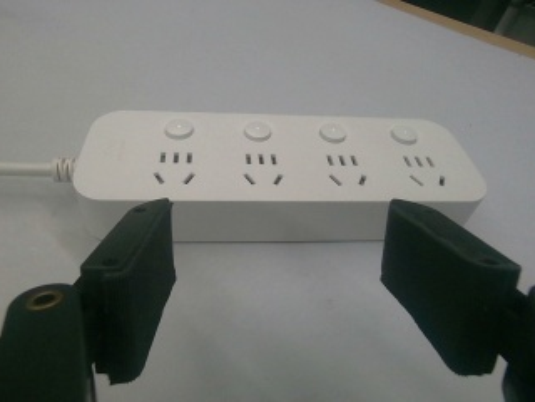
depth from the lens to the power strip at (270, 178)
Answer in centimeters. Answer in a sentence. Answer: From the viewpoint of this photo, the power strip at (270, 178) is 17.2 centimeters away.
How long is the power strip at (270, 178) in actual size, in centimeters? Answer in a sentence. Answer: The estimated length of the power strip at (270, 178) is 19.9 centimeters.
